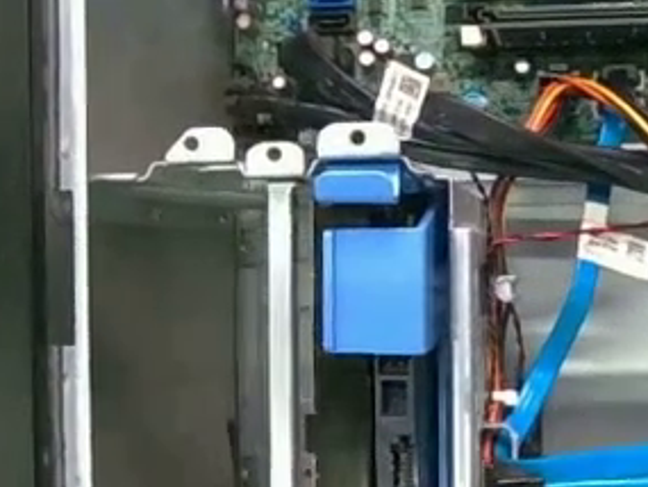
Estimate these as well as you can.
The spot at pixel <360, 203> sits 19 cm from the camera.
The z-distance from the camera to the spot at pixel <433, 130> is 26 cm.
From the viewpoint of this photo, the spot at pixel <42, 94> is 19 cm away.
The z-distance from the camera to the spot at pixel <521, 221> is 33 cm.
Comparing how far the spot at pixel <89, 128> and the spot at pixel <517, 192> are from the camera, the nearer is the spot at pixel <89, 128>.
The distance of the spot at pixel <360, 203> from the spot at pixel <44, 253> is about 7 cm.
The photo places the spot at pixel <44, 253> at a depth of 19 cm.
